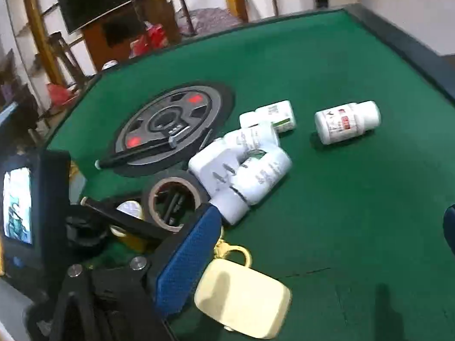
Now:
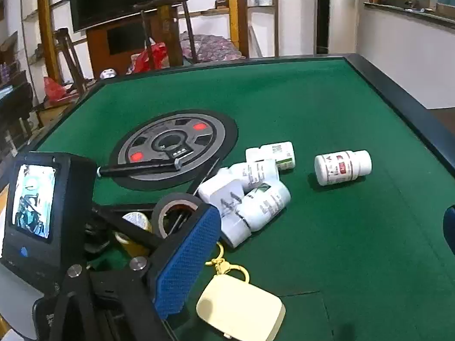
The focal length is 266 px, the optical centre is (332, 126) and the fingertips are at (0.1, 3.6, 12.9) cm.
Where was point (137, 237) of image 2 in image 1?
[133, 228]
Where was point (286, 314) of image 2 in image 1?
[292, 297]
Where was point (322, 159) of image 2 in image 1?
[322, 116]
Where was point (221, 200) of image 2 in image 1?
[213, 174]
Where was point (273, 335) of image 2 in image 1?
[278, 324]
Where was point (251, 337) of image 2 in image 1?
[253, 330]
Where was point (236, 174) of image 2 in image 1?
[230, 143]
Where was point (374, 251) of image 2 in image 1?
[388, 216]
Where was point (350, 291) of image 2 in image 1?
[363, 265]
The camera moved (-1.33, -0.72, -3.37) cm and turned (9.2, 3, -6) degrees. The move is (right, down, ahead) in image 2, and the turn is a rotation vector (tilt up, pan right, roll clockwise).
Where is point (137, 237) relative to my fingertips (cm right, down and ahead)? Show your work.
Match in image 1: (133, 228)
Lens distortion: too large to triangulate
Depth by eye ≈ 16.3 cm
Right of the camera ≈ -16.4 cm
Down from the camera ≈ 9.3 cm
From the fingertips = (right, down, depth) - fingertips = (-16.4, 9.3, 16.3) - (0.1, 3.6, 12.9) = (-16.5, 5.7, 3.4) cm
Between the fingers? no
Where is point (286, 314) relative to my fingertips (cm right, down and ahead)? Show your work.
Match in image 1: (292, 297)
Lens distortion: too large to triangulate
Depth by eye ≈ 17.1 cm
Right of the camera ≈ -3.7 cm
Down from the camera ≈ 15.0 cm
From the fingertips = (right, down, depth) - fingertips = (-3.7, 15.0, 17.1) - (0.1, 3.6, 12.9) = (-3.8, 11.4, 4.2) cm
Between the fingers? no
